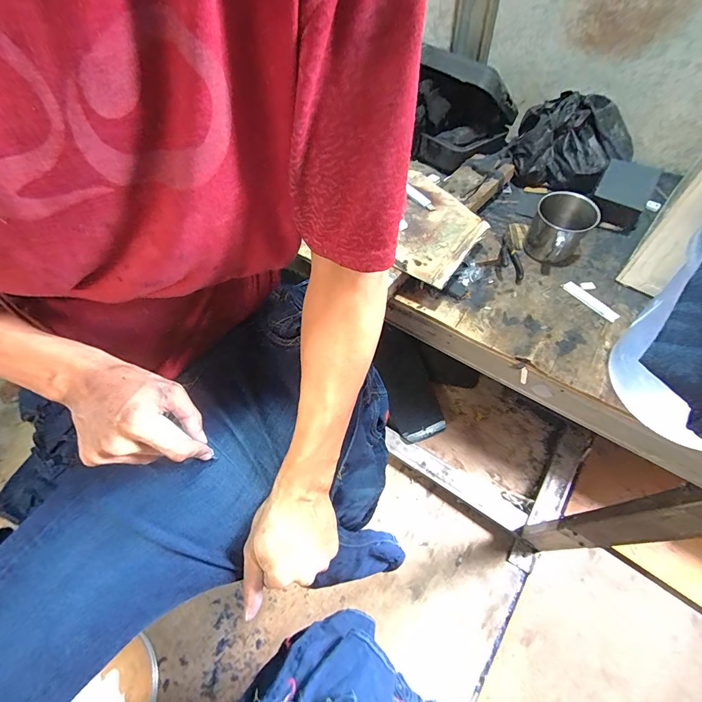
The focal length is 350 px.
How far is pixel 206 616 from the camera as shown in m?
1.06

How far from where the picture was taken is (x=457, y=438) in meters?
1.23

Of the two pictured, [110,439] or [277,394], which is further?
[277,394]

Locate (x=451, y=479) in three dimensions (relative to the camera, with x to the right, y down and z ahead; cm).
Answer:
(32.8, 41.8, 113.8)

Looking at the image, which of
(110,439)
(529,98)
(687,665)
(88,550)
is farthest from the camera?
(687,665)

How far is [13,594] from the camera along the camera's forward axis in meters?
0.34

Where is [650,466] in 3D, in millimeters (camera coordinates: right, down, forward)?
(908, 351, 1057)

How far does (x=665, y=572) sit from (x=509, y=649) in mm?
499

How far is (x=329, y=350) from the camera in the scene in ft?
1.09

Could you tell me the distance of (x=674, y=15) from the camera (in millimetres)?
536

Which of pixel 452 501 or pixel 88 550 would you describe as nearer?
pixel 88 550

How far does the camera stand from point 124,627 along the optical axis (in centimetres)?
32.3

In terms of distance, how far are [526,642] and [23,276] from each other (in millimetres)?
1329

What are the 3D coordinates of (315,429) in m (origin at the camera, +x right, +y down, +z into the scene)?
(-0.036, 0.079, 0.353)

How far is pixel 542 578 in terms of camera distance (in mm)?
1017

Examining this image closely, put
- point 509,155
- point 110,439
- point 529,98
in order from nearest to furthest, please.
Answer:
1. point 110,439
2. point 509,155
3. point 529,98

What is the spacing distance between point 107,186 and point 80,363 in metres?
0.19

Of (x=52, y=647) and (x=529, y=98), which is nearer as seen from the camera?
(x=52, y=647)

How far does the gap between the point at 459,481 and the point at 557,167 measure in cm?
91.4

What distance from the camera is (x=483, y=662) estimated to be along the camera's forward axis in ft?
3.12

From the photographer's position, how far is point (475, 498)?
1107 mm

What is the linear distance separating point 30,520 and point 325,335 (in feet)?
1.20

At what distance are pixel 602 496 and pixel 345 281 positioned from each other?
121.4 cm
